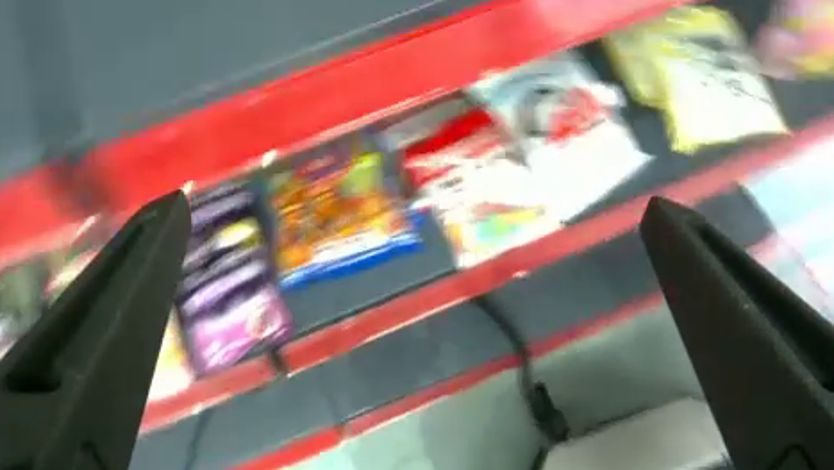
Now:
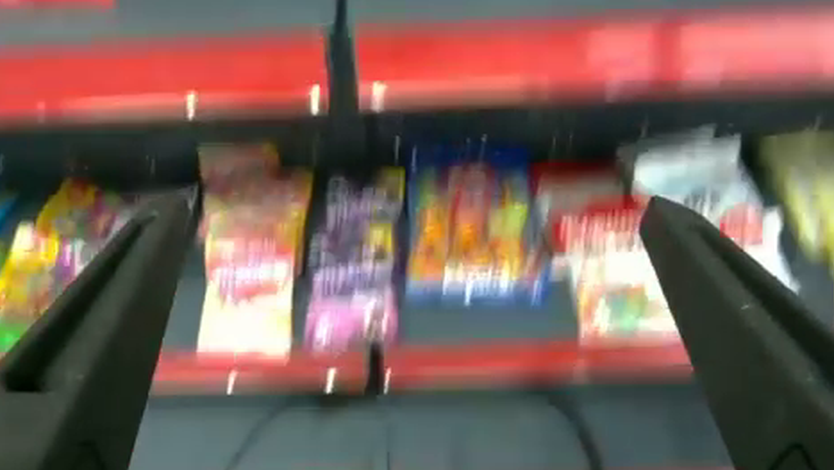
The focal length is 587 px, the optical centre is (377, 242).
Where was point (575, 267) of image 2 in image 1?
[436, 205]
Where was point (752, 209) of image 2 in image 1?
[592, 91]
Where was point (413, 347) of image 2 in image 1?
[308, 333]
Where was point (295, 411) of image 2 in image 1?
hidden
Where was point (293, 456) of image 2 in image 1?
[245, 437]
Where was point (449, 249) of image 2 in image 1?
[310, 227]
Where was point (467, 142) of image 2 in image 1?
hidden
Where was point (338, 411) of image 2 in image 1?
hidden
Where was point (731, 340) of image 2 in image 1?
on the gripper
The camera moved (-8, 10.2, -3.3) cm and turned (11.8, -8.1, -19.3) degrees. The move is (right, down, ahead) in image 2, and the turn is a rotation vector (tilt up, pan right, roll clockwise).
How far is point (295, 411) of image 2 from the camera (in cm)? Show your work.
In image 1: hidden, so can't triangulate
Estimated depth ≈ 102.7 cm
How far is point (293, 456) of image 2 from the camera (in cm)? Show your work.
In image 1: (245, 437)
Lens distortion: small
Corrected for the turn = (245, 437) rotated by (-11.8, 8.1, 19.3) degrees = (241, 526)
Parallax in y = 526 − 456 = 70 px
Pixels from centre = 526 − 242 = 284 px
Depth = (focal length × move down − pixels from centre × move ahead) ÷ parallax = (587 × 10.2 − 284 × (-3.3)) ÷ 70 = (5987.4 − (-937.2)) ÷ 70 = 6924.6 ÷ 70 = 98.9 cm
